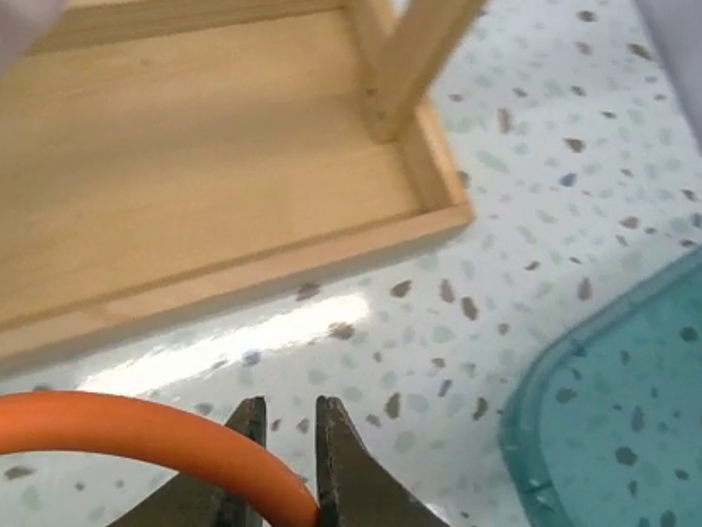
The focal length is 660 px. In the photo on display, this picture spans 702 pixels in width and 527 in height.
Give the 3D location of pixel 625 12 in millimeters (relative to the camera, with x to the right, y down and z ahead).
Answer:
(283, -258, 696)

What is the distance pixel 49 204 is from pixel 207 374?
0.533 feet

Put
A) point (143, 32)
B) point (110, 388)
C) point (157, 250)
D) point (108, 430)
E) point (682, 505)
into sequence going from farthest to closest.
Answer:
1. point (682, 505)
2. point (143, 32)
3. point (157, 250)
4. point (110, 388)
5. point (108, 430)

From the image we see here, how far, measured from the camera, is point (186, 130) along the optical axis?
1.646 ft

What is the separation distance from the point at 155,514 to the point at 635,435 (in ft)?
1.820

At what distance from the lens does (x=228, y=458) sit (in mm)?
85

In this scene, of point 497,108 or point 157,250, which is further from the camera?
point 497,108

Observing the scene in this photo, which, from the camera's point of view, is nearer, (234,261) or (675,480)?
(234,261)

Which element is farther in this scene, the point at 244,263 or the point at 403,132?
the point at 403,132

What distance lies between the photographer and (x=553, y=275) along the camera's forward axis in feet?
1.886

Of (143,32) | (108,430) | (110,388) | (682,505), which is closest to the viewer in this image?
(108,430)

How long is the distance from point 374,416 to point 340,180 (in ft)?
0.614

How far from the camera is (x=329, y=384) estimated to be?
19.11 inches

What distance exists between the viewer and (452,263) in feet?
1.795

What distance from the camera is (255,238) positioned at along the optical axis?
0.495 m

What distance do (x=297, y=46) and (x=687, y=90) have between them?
0.408m

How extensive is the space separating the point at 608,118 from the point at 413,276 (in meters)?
0.274

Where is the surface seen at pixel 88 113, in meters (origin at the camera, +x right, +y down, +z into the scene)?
(-0.193, -0.110, 0.481)

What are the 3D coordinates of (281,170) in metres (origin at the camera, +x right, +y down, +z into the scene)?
(-0.054, -0.072, 0.517)

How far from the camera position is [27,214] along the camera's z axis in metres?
0.447

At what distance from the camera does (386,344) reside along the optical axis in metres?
0.509

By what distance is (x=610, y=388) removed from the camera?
22.06 inches

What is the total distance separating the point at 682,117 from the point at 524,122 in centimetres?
19.0
